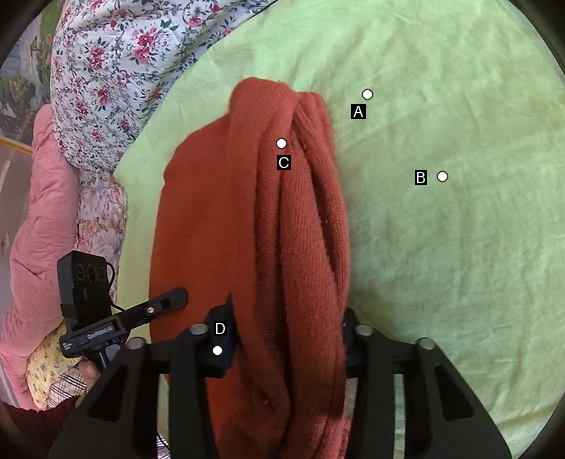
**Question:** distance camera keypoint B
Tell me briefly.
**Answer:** Keypoint B has a depth from the camera of 79 mm.

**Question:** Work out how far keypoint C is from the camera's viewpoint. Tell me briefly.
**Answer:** Keypoint C is at a depth of 98 mm.

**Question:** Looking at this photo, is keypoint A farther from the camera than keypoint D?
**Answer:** Yes

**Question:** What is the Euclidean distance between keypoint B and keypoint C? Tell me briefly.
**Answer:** Measured in 3D, the distance from keypoint B to keypoint C is 78 mm.

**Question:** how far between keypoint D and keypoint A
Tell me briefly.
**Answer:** Going straight from keypoint D to keypoint A covers 162 mm.

